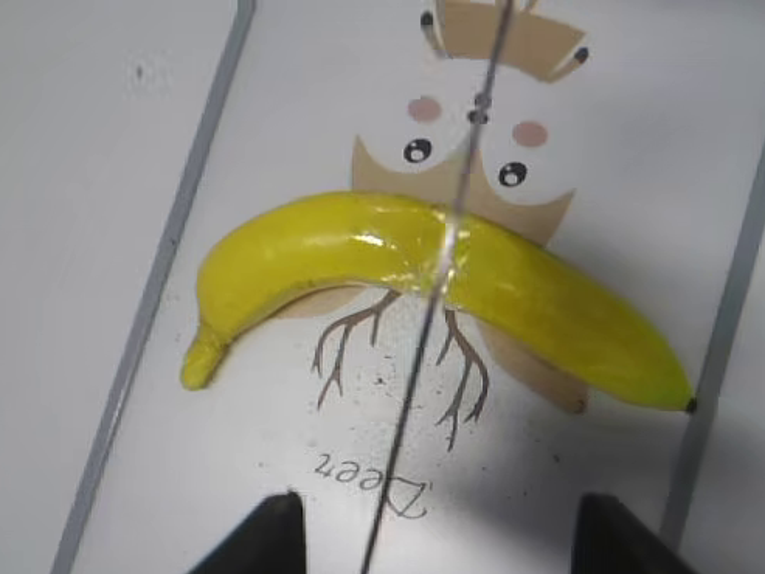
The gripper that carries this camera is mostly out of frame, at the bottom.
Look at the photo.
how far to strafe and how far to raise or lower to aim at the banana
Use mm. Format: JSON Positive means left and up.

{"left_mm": 33, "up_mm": 16}

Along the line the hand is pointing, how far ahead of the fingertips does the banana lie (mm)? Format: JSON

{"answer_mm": 156}

